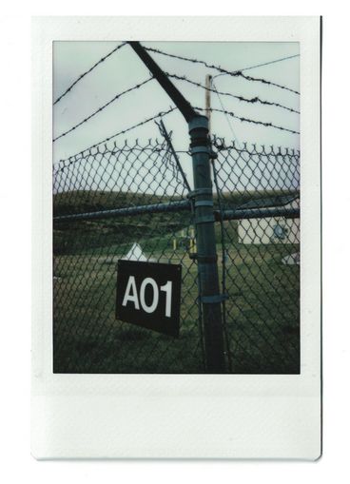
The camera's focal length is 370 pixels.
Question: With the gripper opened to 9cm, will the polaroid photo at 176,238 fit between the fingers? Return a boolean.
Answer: true

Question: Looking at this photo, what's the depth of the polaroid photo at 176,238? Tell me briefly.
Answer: In this image, the depth of the polaroid photo at 176,238 is roughly 73mm.

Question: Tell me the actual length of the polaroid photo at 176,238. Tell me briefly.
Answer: The actual length of the polaroid photo at 176,238 is close to 85mm.

